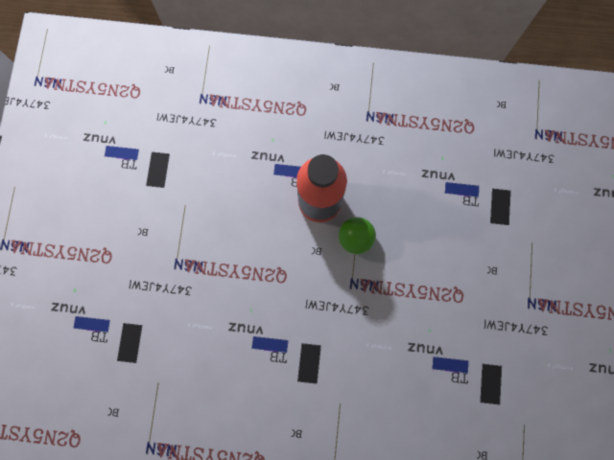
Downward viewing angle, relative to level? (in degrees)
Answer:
80
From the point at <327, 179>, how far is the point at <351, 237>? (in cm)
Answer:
11
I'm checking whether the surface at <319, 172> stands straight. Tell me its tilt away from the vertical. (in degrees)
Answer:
90
